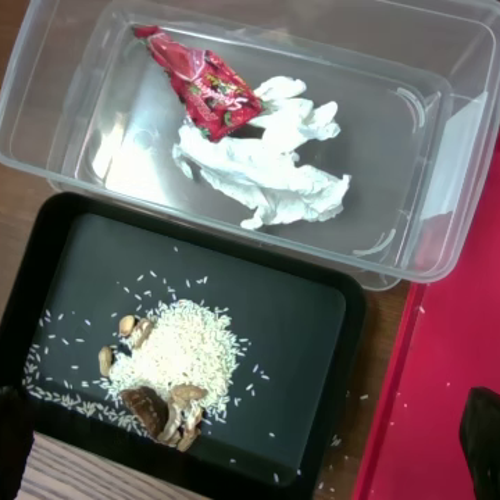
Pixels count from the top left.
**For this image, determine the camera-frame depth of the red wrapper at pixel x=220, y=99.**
36.5 centimetres.

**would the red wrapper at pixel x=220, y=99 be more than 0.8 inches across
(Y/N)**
Y.

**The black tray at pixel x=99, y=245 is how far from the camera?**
39.3 centimetres.

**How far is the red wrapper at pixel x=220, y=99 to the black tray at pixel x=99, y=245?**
16.1 centimetres.

